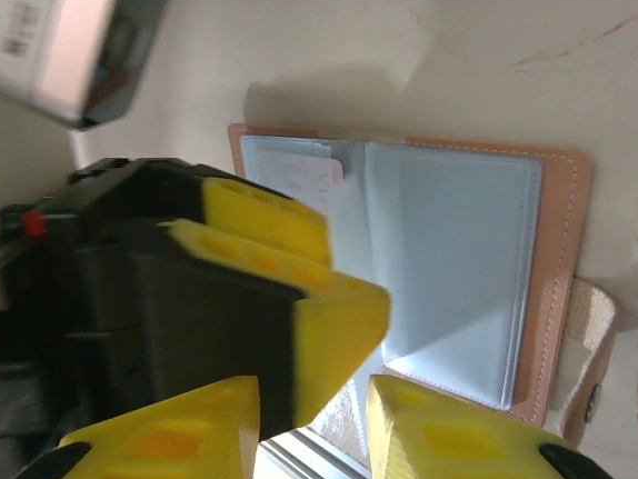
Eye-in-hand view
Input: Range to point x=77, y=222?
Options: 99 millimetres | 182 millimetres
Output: 99 millimetres
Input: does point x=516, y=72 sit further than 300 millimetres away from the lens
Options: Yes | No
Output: No
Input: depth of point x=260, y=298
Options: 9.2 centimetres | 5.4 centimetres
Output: 9.2 centimetres
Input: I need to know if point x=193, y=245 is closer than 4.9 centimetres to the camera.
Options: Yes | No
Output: No
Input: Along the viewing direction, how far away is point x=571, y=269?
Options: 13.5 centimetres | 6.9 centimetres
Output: 13.5 centimetres
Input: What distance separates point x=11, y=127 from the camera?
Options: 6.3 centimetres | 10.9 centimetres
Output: 10.9 centimetres
